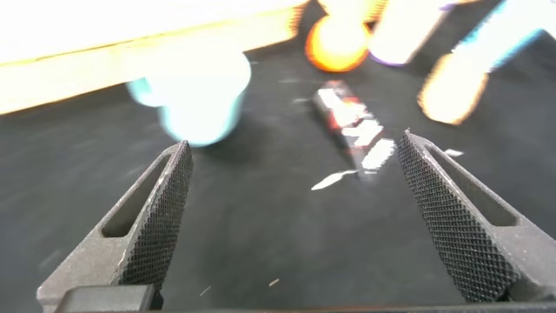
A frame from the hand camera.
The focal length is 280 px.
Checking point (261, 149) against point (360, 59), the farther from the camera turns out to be point (360, 59).
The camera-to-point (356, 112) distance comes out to 0.352 meters.
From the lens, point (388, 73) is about 0.449 meters away.
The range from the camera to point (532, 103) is 0.504 meters.
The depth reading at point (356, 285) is 0.295 meters.
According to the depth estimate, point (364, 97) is 0.414 meters from the camera.
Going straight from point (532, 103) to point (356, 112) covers 0.398 meters.
